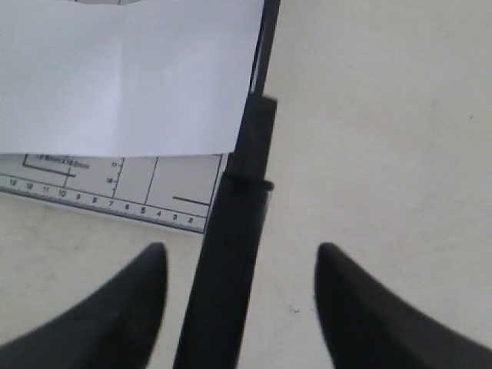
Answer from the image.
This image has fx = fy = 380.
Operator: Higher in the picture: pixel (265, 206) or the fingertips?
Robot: pixel (265, 206)
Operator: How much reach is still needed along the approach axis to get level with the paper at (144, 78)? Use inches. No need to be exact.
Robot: 6 inches
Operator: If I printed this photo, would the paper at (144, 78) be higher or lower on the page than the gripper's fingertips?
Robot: higher
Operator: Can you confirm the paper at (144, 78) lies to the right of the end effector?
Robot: no
